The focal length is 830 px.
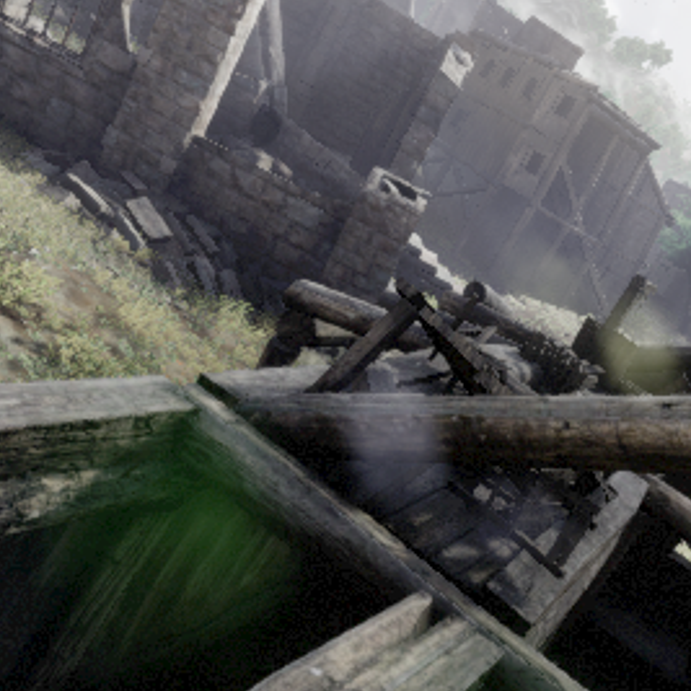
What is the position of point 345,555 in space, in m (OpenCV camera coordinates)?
(0.03, 1.26, 5.02)

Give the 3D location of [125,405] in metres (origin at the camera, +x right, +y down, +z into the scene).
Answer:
(-1.22, 0.36, 5.24)

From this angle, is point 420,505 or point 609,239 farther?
point 609,239

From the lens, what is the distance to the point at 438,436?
4.91m

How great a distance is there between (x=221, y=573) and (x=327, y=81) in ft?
101

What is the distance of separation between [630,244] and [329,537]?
42.1 metres

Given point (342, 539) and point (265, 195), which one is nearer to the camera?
point (342, 539)

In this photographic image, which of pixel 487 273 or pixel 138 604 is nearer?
pixel 138 604

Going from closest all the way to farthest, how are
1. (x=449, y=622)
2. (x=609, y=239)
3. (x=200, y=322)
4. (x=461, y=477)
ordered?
1. (x=449, y=622)
2. (x=461, y=477)
3. (x=200, y=322)
4. (x=609, y=239)

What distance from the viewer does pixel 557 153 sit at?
123 ft

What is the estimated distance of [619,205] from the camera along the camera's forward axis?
130 feet

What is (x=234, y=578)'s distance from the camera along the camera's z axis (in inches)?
325

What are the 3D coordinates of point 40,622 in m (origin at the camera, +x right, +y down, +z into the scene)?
(-2.00, 1.90, 6.15)

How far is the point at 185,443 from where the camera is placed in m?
5.56

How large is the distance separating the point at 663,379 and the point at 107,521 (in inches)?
391

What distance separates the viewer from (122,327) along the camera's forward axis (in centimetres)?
1344

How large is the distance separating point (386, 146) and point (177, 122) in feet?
38.7

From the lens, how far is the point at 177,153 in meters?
17.7

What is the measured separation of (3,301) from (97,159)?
702cm

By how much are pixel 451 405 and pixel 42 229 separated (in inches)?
441

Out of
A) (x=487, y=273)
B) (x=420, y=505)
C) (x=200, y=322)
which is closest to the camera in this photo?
(x=420, y=505)

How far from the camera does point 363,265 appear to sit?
18.1m

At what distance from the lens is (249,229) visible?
723 inches
